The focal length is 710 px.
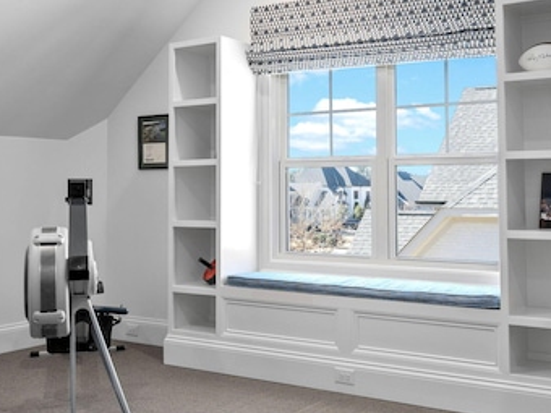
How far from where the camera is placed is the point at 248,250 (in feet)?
16.1

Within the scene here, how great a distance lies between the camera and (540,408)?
3414mm

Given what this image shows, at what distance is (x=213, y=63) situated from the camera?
17.1 feet

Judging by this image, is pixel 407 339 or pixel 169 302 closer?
pixel 407 339

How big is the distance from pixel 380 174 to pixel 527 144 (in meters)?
0.99

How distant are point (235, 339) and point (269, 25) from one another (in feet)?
6.87

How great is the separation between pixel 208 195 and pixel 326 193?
91cm

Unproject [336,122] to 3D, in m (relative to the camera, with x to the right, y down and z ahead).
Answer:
(0.41, -0.57, 4.74)

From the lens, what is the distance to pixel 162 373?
460cm

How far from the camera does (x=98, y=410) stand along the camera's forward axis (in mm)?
3874

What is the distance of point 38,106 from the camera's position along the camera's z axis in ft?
17.1

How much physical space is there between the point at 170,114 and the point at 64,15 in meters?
0.90

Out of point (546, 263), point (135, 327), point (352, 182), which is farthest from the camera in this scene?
point (135, 327)

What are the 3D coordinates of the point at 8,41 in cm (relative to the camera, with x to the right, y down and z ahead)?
(-163, -102, 453)

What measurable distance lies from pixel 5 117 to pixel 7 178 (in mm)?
473

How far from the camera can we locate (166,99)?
18.0 ft

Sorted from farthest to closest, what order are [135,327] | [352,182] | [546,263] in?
1. [135,327]
2. [352,182]
3. [546,263]

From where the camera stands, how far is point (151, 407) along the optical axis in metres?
3.88

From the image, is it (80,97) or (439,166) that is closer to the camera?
(439,166)

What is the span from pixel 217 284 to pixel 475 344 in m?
1.74

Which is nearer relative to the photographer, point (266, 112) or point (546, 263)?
point (546, 263)

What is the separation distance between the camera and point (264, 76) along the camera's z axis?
16.3 ft

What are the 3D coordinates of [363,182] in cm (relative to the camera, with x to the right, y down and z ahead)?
(58, -16, 461)
